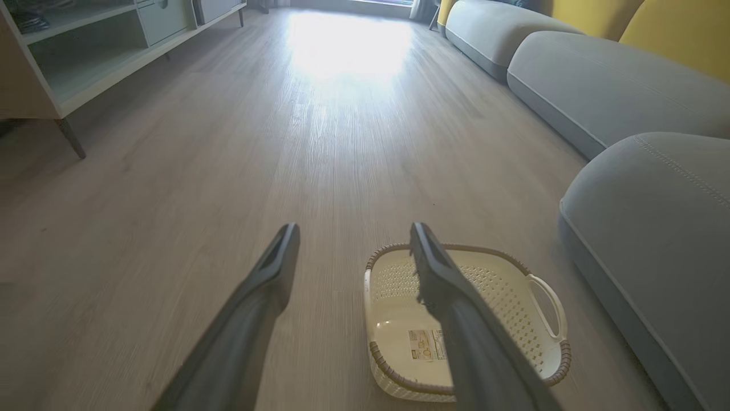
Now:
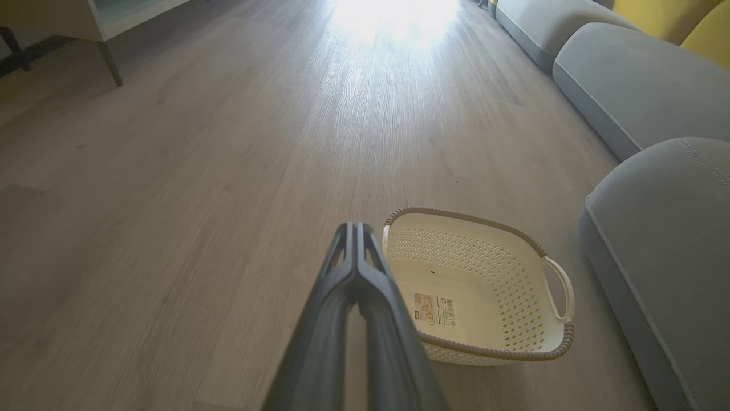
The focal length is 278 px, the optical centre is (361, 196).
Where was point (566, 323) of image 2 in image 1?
[561, 342]
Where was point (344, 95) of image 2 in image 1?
[312, 134]
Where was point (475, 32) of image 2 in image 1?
[429, 55]
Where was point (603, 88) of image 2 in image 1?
[557, 92]
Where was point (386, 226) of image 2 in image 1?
[368, 270]
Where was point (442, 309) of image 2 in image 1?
[439, 343]
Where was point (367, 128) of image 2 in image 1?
[339, 164]
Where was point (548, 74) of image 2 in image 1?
[504, 84]
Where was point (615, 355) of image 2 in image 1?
[617, 358]
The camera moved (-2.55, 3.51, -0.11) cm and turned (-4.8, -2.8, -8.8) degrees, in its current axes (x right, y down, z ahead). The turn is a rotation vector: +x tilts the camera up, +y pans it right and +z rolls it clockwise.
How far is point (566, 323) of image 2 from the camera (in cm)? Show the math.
In image 1: (561, 342)
Lens distortion: too large to triangulate
Estimated depth ≈ 39.4 cm
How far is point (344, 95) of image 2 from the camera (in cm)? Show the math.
In image 1: (312, 134)
Lens distortion: small
With the camera's turn undone = (312, 134) rotated by (4.8, 2.8, 8.8) degrees = (337, 104)
Parallax in y = 104 − 95 = 9 px, too small to triangulate
Estimated depth ≈ 101.3 cm
